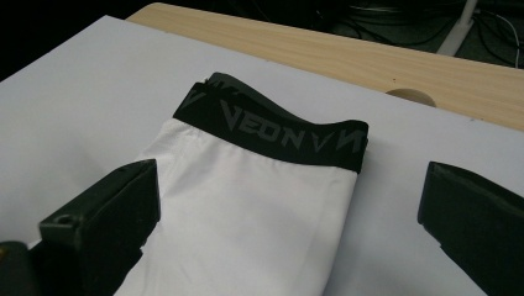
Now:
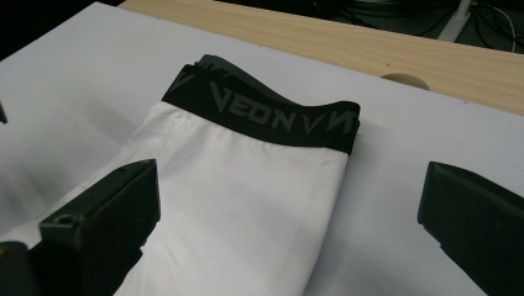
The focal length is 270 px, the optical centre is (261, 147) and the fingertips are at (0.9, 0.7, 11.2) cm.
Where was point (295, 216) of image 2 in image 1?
[307, 231]
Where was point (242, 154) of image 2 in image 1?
[253, 172]
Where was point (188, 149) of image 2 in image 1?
[199, 166]
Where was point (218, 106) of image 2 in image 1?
[228, 124]
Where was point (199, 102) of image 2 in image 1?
[210, 120]
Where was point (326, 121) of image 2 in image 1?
[335, 140]
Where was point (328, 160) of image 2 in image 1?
[337, 179]
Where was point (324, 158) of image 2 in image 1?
[334, 177]
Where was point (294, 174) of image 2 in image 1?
[304, 192]
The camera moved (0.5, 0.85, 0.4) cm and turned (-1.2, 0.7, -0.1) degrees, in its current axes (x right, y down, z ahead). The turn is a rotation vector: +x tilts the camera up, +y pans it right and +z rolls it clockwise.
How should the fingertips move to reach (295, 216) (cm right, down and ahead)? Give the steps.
Same point in image 1: (307, 231)
Lens distortion: small
With the camera's turn undone = (307, 231) rotated by (1.2, -0.7, 0.1) degrees = (303, 225)
Parallax in y = 225 − 216 = 9 px, too small to triangulate
Estimated depth ≈ 17.2 cm
Right of the camera = (x − centre x) × depth ÷ focal length = (295 − 261) × 17.2 ÷ 270 = 2.2 cm
Down from the camera = (y − centre y) × depth ÷ focal length = (216 − 147) × 17.2 ÷ 270 = 4.4 cm
From the fingertips = (right, down, depth) − fingertips = (2.2, 4.4, 17.2) − (0.9, 0.7, 11.2) = (1.3, 3.7, 6.0) cm
Between the fingers? no
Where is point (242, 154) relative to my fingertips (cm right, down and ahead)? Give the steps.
Same point in image 1: (253, 172)
Lens distortion: small
With the camera's turn undone = (253, 172) rotated by (1.2, -0.7, 0.1) degrees = (250, 166)
Parallax in y = 166 − 154 = 12 px
Pixels from centre = 166 − 147 = 19 px
Depth = (focal length × move down − pixels from centre × move ahead) ÷ parallax = (270 × 0.85 − 19 × 0.4) ÷ 12 = (229.5 − 7.6) ÷ 12 = 221.9 ÷ 12 = 18.5 cm
Right of the camera = (x − centre x) × depth ÷ focal length = (242 − 261) × 18.5 ÷ 270 = -1.3 cm
Down from the camera = (y − centre y) × depth ÷ focal length = (154 − 147) × 18.5 ÷ 270 = 0.5 cm
From the fingertips = (right, down, depth) − fingertips = (-1.3, 0.5, 18.5) − (0.9, 0.7, 11.2) = (-2.2, -0.2, 7.3) cm
Between the fingers? no
